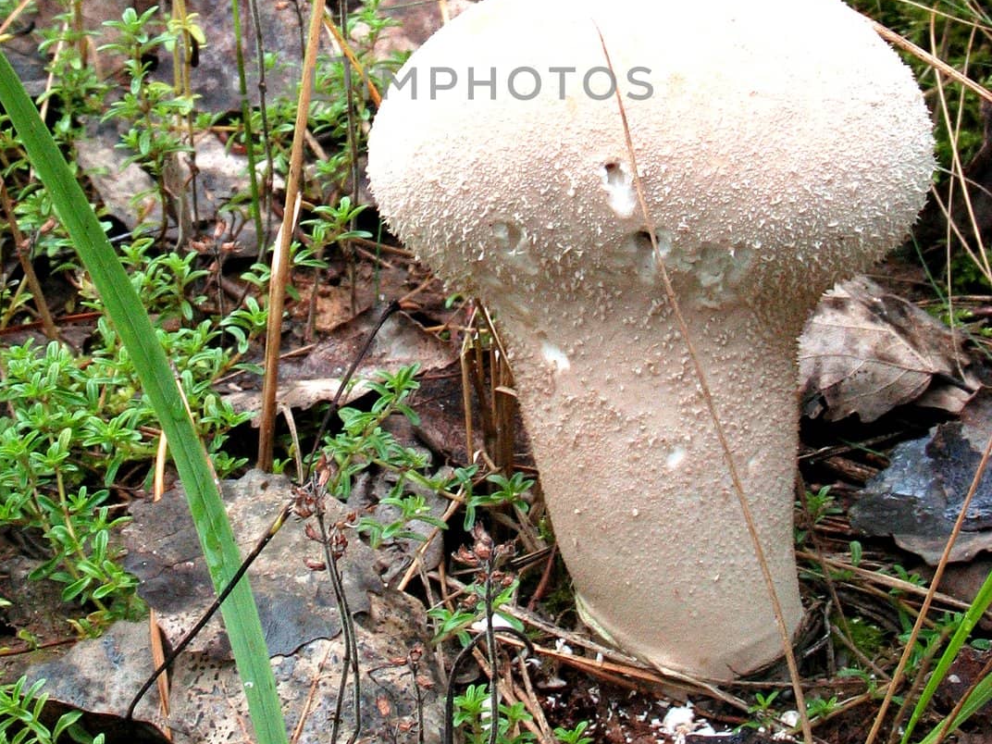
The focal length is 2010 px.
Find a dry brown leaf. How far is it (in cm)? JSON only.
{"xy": [878, 356], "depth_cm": 32.3}
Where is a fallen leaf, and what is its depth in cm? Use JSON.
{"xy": [286, 638], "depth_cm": 27.5}
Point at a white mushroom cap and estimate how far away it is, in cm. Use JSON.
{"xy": [589, 280], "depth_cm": 26.4}
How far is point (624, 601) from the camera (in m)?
0.28
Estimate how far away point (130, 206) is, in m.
0.35
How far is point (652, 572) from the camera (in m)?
0.28
